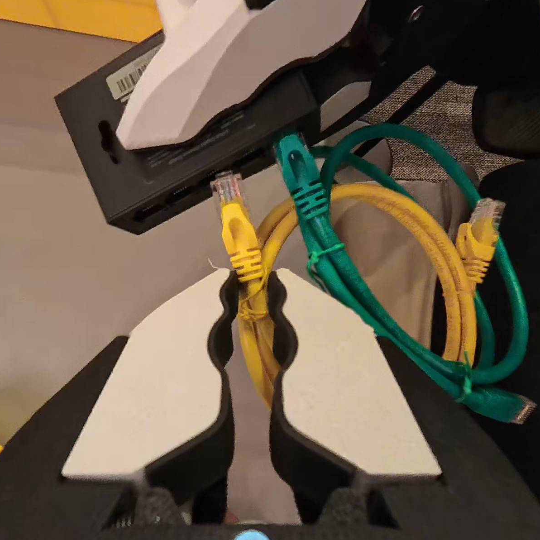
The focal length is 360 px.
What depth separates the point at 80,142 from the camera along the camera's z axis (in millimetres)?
132

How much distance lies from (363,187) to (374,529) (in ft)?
0.46

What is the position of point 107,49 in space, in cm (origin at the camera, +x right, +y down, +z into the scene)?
(-14.8, -19.6, 34.3)

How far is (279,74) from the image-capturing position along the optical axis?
0.401ft

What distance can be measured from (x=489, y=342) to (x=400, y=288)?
7.41 inches

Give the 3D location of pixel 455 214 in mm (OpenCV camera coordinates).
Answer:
(191, -55, 395)

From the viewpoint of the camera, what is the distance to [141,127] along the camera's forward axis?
4.63 inches

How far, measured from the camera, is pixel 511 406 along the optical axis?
0.15 meters

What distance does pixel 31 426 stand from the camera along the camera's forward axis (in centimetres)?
6.6

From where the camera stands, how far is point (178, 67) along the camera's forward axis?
4.21 inches

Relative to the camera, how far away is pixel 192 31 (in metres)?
0.10

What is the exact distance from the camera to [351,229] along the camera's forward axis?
1.292ft

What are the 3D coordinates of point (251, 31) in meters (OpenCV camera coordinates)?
(-0.005, -0.063, 0.104)

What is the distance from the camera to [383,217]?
39.5 cm

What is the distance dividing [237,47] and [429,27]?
0.267 feet
